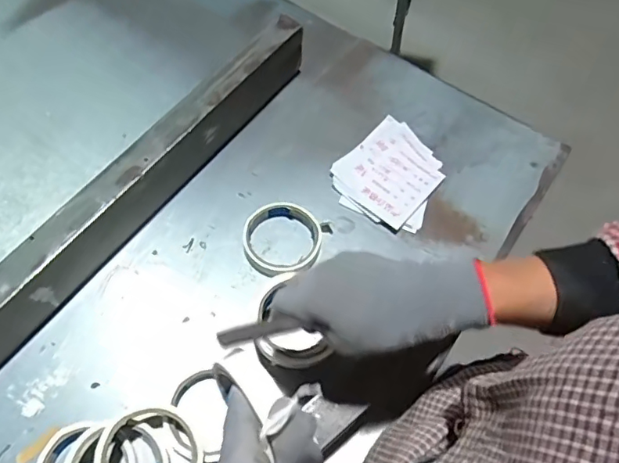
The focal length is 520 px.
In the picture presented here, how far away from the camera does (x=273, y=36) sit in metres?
0.648

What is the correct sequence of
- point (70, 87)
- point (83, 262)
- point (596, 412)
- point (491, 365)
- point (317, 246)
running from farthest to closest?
point (70, 87) → point (317, 246) → point (83, 262) → point (491, 365) → point (596, 412)

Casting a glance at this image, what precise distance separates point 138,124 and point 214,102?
13.8cm

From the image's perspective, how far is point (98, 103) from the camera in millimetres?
686

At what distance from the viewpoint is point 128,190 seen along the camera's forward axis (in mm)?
547

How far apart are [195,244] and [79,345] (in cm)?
16.5

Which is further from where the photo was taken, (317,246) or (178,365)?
(317,246)

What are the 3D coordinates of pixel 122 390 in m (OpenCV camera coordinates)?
(-0.191, 0.163, 0.522)

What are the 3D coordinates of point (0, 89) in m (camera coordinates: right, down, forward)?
(-0.410, -0.188, 0.678)

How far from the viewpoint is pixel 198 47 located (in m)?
0.724

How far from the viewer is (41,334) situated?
1.776 ft

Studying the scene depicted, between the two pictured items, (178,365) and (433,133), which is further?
(433,133)

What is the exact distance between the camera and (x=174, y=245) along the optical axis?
0.599m

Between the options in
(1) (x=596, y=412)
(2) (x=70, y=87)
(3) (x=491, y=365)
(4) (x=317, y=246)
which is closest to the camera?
(1) (x=596, y=412)

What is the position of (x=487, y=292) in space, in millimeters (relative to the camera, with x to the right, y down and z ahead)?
(116, 40, 346)

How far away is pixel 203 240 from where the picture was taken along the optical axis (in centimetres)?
60.6

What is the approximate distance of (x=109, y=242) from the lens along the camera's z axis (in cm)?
55.5

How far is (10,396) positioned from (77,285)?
0.416 feet

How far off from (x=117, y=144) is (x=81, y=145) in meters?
0.044

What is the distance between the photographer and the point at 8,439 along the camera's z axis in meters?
0.493

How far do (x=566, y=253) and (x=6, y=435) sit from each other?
0.525 meters

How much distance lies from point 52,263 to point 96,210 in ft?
0.225

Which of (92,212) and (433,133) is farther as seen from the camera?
(433,133)
